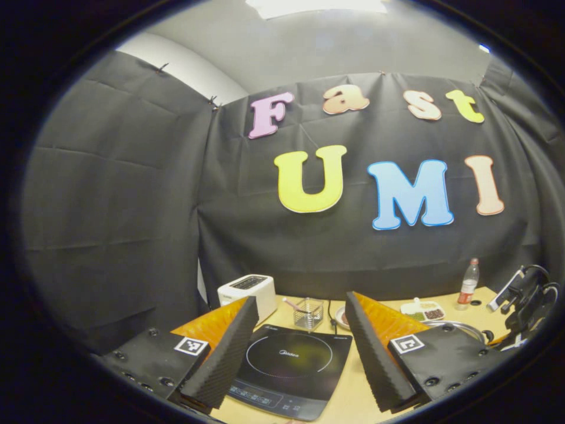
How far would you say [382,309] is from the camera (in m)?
0.10

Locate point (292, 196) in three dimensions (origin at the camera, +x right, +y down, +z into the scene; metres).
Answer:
(0.045, -0.080, 0.874)

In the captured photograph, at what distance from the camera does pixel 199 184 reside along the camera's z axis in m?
1.09

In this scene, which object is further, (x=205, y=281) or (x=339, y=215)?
(x=205, y=281)

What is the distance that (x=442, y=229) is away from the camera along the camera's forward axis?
578 mm

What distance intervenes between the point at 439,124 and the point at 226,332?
3.706 feet

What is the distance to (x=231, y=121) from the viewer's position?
1130 millimetres

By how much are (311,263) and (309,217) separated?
0.24m

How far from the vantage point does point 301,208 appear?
33.65 inches

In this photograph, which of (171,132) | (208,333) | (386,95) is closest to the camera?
(208,333)

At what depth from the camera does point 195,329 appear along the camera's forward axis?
89 mm

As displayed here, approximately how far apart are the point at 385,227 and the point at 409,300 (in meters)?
0.40

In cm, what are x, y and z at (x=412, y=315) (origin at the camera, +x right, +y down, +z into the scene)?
(45.5, 42.3, 45.0)

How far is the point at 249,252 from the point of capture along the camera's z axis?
948 millimetres

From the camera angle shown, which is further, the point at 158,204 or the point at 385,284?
the point at 158,204

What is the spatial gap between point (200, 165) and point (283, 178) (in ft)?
1.96

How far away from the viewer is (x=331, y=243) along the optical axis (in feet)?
2.58

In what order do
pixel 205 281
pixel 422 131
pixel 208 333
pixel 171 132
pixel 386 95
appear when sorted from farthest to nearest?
pixel 205 281, pixel 171 132, pixel 386 95, pixel 422 131, pixel 208 333

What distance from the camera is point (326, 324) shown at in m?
0.56

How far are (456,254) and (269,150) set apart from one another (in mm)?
1091

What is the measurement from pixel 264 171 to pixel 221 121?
2.165ft

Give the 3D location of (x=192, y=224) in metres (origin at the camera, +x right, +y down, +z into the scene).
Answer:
(-0.529, 0.082, 1.016)

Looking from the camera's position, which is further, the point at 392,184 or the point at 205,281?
the point at 205,281
